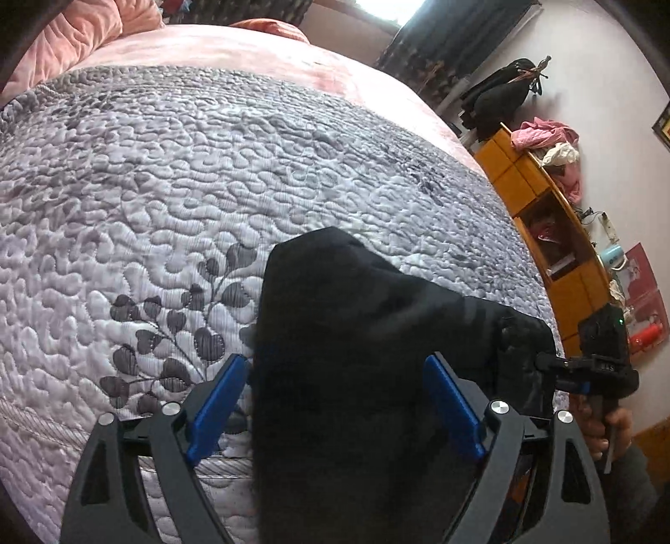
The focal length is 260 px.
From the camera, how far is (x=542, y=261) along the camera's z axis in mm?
1428

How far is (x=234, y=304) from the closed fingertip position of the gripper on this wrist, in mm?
89

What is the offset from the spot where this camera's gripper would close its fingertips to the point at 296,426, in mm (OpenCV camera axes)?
(-22, 50, 4)

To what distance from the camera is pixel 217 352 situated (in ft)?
0.519

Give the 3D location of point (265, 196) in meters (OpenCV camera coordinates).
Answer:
(-0.068, -0.086, 0.237)

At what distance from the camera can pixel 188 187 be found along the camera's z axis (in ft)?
0.664

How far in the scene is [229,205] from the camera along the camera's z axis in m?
0.215

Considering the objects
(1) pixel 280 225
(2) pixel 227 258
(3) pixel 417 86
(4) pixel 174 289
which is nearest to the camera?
(4) pixel 174 289

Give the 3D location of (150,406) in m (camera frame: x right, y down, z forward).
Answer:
(-0.121, 0.081, 0.123)

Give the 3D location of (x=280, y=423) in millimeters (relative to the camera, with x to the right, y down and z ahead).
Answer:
(-32, 84, 135)

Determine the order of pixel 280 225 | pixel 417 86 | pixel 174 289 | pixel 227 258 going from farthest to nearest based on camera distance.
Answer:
pixel 417 86
pixel 280 225
pixel 227 258
pixel 174 289

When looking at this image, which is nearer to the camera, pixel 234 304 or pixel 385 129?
pixel 234 304

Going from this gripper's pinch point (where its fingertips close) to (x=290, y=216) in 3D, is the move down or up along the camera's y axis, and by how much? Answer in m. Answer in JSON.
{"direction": "up", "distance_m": 0.100}

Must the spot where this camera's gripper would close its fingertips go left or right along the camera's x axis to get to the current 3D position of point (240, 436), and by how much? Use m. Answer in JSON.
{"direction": "left", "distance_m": 0.063}

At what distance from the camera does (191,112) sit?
0.824 ft

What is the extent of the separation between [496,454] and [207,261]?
208 mm

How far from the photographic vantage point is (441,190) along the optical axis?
0.438 meters

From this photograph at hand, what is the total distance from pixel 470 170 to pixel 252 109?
647mm

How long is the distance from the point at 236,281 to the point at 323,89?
0.550 metres

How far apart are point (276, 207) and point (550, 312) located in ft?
2.288

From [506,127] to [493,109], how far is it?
0.215 meters

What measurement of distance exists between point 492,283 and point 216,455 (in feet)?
1.423

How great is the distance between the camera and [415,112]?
749mm

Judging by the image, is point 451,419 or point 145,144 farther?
point 145,144

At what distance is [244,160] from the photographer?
0.814ft

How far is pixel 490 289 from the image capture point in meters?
0.360

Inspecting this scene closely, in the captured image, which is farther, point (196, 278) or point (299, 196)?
point (299, 196)
